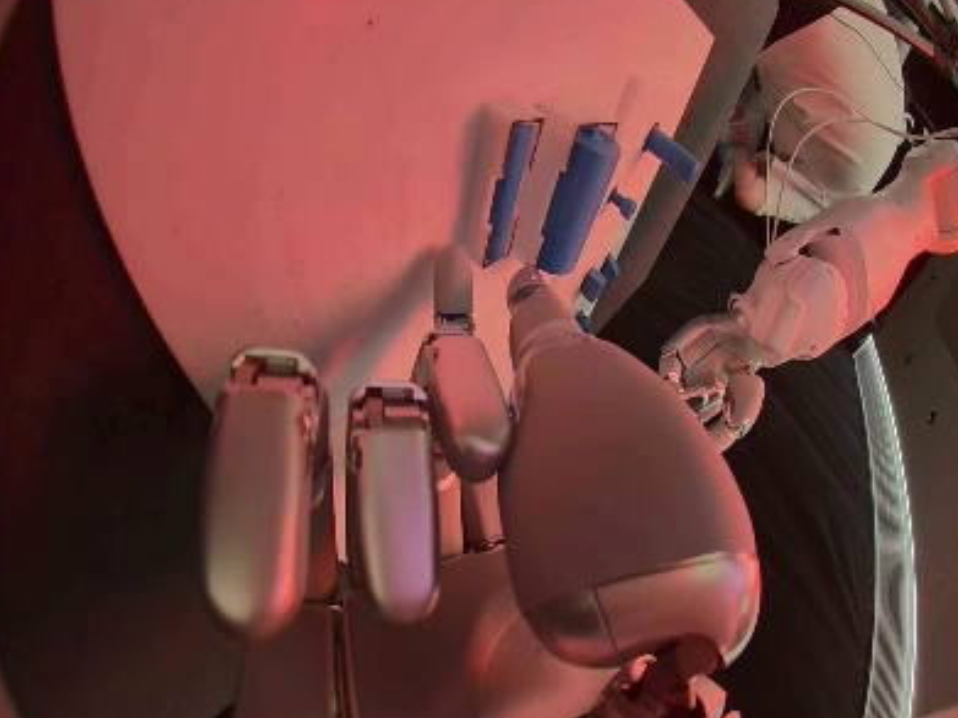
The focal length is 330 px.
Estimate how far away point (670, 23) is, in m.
0.154
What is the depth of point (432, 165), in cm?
10.1
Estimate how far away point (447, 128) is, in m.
0.097
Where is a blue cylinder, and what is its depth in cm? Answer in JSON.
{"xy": [581, 185], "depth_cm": 13.3}
